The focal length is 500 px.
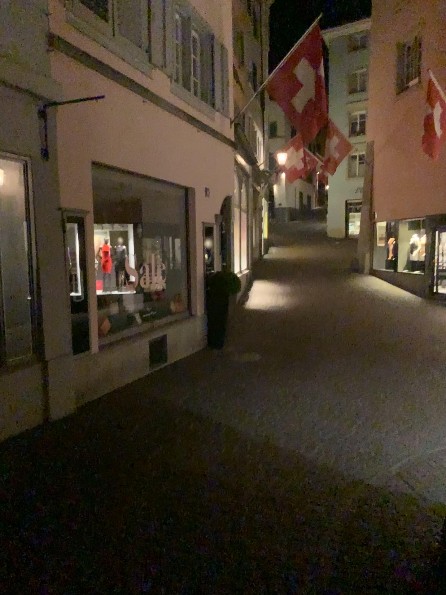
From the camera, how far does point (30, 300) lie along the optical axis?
180 inches

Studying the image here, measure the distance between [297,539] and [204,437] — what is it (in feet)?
5.53

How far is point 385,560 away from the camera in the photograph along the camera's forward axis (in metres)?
2.77

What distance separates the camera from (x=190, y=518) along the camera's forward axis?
124 inches

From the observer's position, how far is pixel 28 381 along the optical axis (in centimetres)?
449

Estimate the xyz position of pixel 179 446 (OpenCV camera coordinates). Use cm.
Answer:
(-37, 134, 428)

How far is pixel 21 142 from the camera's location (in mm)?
4398

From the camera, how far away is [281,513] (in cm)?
327

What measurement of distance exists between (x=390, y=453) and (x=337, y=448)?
0.48 meters

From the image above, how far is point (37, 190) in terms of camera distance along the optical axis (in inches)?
181

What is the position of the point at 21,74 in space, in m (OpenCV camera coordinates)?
(-1.75, -1.89, 4.33)

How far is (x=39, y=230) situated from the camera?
465cm

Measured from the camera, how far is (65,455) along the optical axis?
392 cm

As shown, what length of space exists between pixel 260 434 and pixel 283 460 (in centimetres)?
54

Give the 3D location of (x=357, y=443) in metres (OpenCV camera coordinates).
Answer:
(1.27, 1.43, 4.64)
